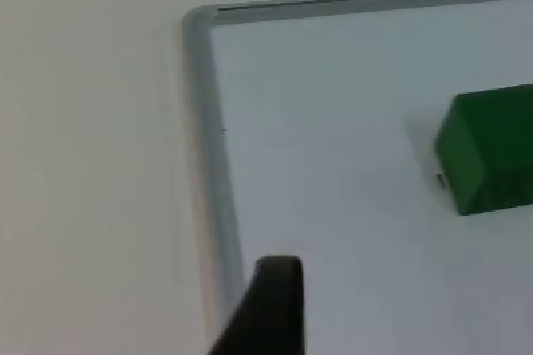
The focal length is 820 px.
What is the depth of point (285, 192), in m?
0.458
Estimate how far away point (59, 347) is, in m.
0.392
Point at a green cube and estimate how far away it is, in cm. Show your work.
Position in the image: (502, 149)
Endpoints: (491, 90), (512, 207)
Size in pixels = √((512 − 491)² + (207 − 90)²) = 119 px
Real size ≈ 6.7 cm
Depth = focal length × real size ÷ size in pixels = 820 × 6.7 ÷ 119 = 46.2 cm
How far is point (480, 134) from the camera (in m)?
0.431
